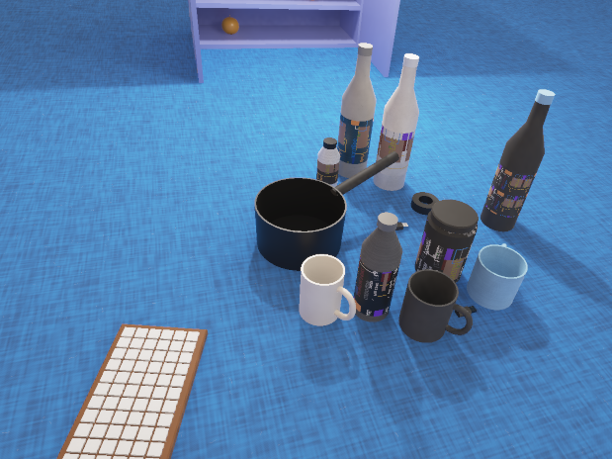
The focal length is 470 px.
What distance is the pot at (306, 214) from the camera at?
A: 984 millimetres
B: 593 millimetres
A
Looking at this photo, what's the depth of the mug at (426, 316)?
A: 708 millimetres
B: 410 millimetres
A
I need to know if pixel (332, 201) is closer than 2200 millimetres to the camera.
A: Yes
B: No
A
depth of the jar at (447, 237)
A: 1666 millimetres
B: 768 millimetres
B
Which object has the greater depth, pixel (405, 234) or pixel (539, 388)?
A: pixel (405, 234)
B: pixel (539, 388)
A
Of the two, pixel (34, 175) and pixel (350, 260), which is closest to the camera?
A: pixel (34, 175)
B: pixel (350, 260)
B
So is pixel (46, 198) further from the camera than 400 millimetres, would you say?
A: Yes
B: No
A
